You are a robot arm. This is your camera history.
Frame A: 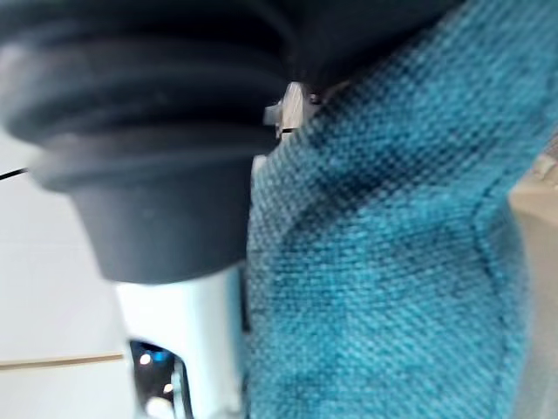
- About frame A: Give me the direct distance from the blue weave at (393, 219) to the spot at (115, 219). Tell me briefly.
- ~7.5 cm
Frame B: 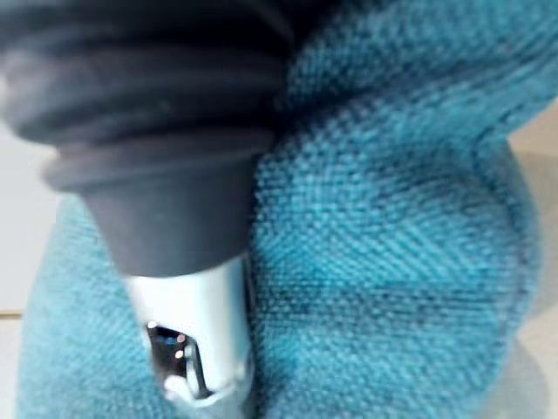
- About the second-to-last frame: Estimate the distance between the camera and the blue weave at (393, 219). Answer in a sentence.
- That's 7.8 cm.
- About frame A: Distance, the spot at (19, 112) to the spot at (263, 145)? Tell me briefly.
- About 4.9 cm apart.
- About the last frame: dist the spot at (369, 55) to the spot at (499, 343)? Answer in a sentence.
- My estimate is 10.3 cm.
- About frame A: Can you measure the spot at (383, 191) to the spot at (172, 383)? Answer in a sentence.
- It comes to 8.1 cm.
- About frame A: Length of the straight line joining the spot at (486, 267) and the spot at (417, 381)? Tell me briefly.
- Straight line: 4.3 cm.
